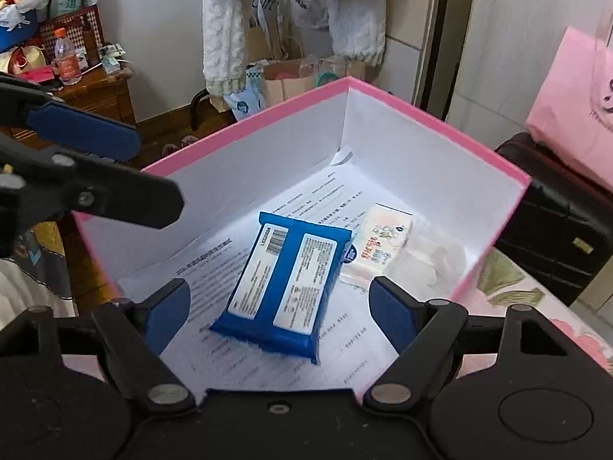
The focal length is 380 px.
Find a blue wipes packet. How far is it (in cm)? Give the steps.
Location: (279, 299)
Opposite edges: (242, 272), (328, 296)
Size in pixels = √((328 − 242)² + (296 − 272)²) = 89 px
Real size ≈ 7.1 cm
Depth = focal length × real size / size in pixels = 380 × 7.1 / 89 = 30.3 cm
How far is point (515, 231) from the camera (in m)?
0.692
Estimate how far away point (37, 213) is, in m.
0.086
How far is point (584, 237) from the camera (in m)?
0.559
